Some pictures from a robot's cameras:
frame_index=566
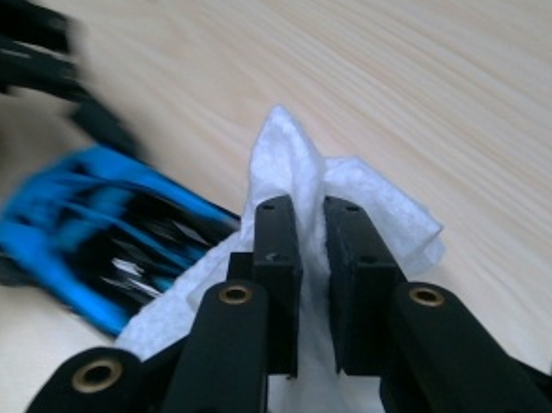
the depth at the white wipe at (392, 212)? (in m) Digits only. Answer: 0.10
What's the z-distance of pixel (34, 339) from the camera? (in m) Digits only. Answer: 0.16
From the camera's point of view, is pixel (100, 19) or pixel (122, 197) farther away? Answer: pixel (100, 19)
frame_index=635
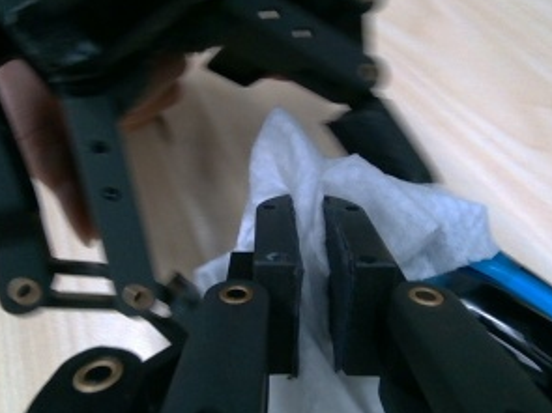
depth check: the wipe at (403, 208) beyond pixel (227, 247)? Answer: no
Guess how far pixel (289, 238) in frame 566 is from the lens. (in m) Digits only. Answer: 0.08
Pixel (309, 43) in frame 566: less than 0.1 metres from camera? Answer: no
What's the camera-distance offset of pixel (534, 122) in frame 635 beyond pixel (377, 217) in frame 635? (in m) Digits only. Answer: 0.07
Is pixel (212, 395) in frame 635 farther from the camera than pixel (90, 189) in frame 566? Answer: no
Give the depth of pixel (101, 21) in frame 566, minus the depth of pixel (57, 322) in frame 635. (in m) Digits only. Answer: 0.13
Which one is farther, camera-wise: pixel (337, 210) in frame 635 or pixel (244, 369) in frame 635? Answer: pixel (337, 210) in frame 635
